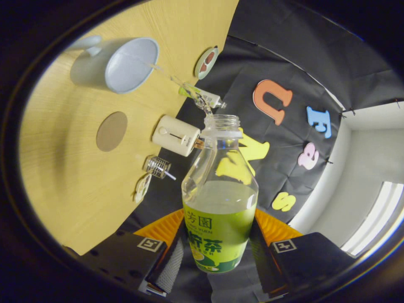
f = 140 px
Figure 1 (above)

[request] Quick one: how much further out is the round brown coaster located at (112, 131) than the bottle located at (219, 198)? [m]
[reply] 0.217
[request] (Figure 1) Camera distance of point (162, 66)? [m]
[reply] 0.325
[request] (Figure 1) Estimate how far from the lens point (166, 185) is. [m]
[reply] 0.836
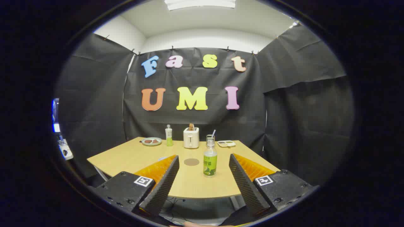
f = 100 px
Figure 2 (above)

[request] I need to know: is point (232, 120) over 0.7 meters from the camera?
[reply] yep
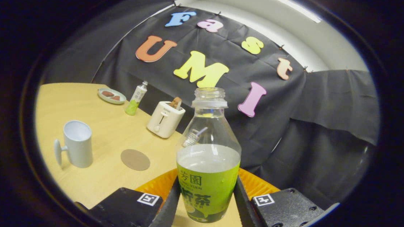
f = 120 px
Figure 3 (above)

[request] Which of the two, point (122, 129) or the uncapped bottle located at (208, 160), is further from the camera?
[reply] point (122, 129)
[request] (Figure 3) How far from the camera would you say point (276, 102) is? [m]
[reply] 0.860
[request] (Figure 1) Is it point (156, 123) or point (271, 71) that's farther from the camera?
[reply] point (271, 71)
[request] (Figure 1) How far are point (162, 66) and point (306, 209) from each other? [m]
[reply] 1.795
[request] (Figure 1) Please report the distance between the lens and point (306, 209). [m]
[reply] 1.026
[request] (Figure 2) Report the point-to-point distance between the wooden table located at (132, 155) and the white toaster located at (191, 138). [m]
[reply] 0.486
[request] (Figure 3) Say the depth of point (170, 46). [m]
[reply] 0.774
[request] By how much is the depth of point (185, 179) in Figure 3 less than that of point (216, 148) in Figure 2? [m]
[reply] 0.701
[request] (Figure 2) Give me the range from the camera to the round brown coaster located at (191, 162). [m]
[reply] 0.549
